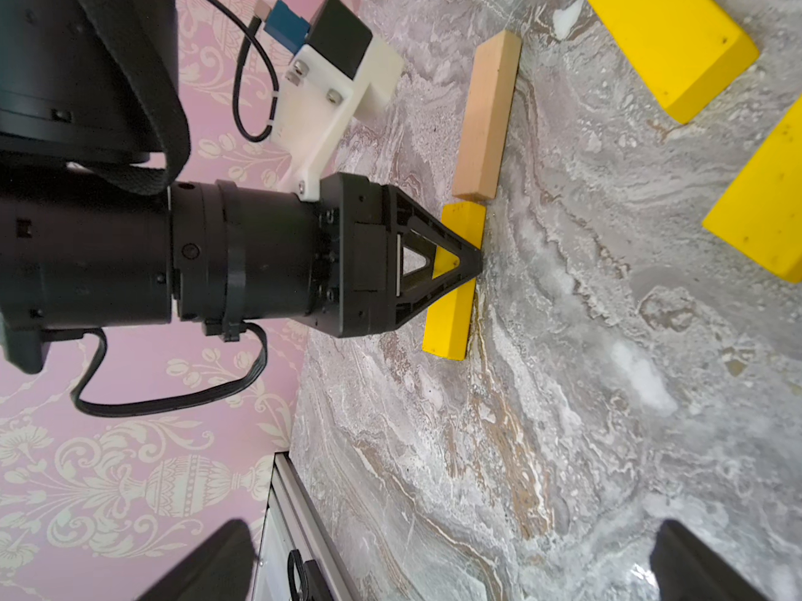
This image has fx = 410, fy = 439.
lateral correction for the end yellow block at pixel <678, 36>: Right
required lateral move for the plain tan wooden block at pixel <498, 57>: Right
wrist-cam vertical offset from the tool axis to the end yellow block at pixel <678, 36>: Up by 0.104 m
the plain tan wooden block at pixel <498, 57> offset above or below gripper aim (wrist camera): Up by 0.103 m
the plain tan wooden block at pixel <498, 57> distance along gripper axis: 0.216 m
